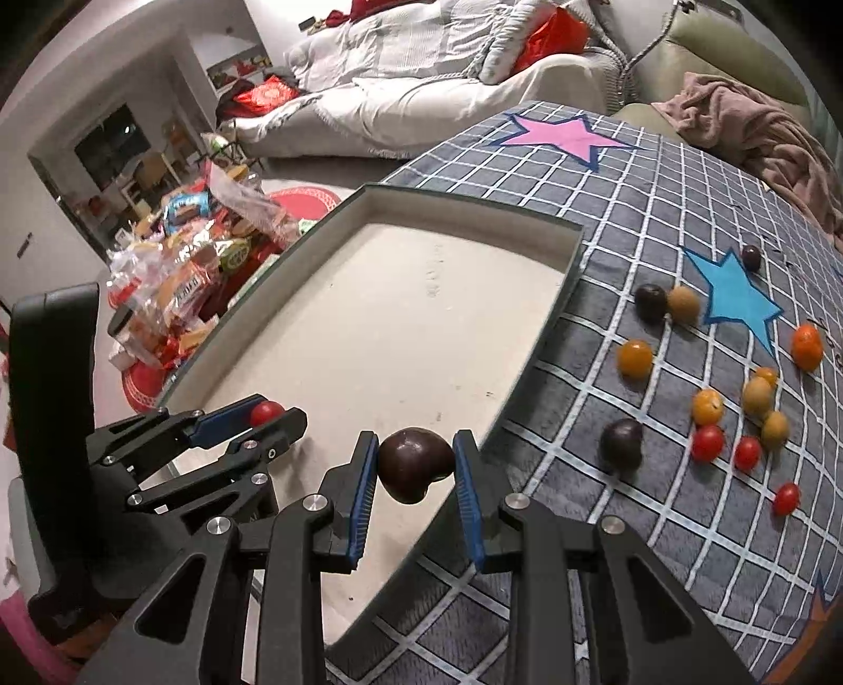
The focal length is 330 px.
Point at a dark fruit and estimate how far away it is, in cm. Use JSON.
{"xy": [414, 464], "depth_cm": 10.4}
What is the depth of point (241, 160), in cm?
197.0
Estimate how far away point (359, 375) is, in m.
0.204
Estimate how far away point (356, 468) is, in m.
0.092
